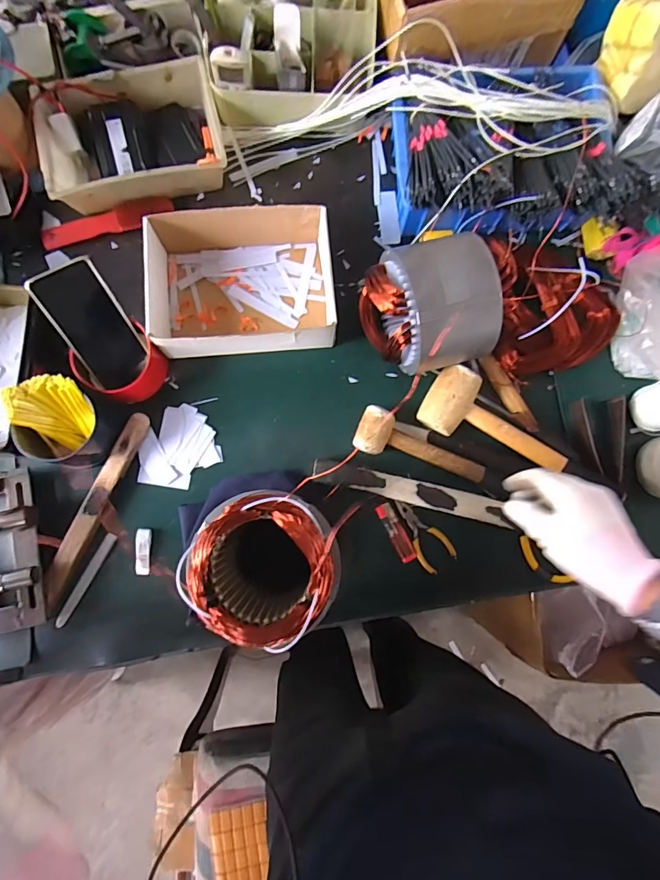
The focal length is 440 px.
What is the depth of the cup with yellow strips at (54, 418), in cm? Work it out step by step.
Opposite edges: (5, 415), (96, 415)
Physical size across the view ~ 11.4 cm
Size in the image = 96 - 5 = 91 px
Distance = focal length * physical size / size in the image = 440 * 11.4 / 91 = 55.1 cm
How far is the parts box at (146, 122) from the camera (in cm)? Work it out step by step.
Opposite edges: (38, 154), (219, 120)
Physical size across the view ~ 26.5 cm
Size in the image = sqrt((219 - 38)**2 + (154 - 120)**2) = 184 px
Distance = focal length * physical size / size in the image = 440 * 26.5 / 184 = 63.4 cm
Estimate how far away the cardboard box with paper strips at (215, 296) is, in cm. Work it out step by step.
Opposite edges: (143, 281), (333, 281)
Physical size across the view ~ 26.3 cm
Size in the image = 333 - 143 = 190 px
Distance = focal length * physical size / size in the image = 440 * 26.3 / 190 = 60.9 cm
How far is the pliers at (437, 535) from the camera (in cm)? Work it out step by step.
Opposite edges: (395, 502), (457, 558)
Physical size across the view ~ 11.6 cm
Size in the image = sqrt((457 - 395)**2 + (558 - 502)**2) = 84 px
Distance = focal length * physical size / size in the image = 440 * 11.6 / 84 = 60.8 cm
